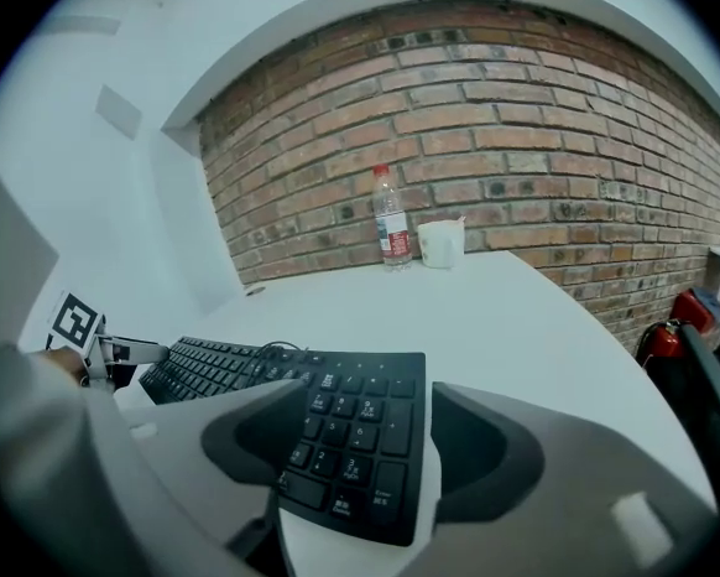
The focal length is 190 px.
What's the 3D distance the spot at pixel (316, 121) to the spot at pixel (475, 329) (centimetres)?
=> My estimate is 55.9 cm.
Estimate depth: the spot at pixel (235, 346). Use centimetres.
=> Somewhere near 21.9 cm.
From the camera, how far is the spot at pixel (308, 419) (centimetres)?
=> Around 11.1 cm.
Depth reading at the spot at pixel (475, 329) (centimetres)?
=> 18.3 cm, roughly.
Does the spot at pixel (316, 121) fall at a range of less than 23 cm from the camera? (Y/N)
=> N
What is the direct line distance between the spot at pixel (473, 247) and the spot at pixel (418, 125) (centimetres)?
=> I'd say 30.7 cm.
